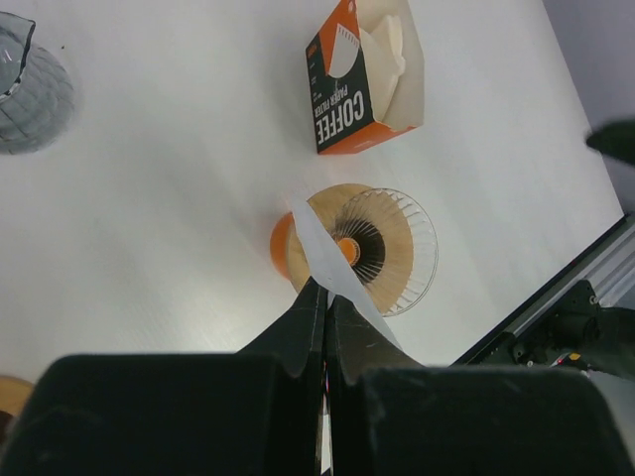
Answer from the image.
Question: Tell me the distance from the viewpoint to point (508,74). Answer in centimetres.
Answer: 59.5 centimetres

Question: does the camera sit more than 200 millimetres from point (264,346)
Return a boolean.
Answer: False

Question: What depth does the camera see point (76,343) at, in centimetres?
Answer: 37.9 centimetres

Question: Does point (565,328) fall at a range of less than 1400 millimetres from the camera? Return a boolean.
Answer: True

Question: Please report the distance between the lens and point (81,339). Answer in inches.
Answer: 15.0 inches

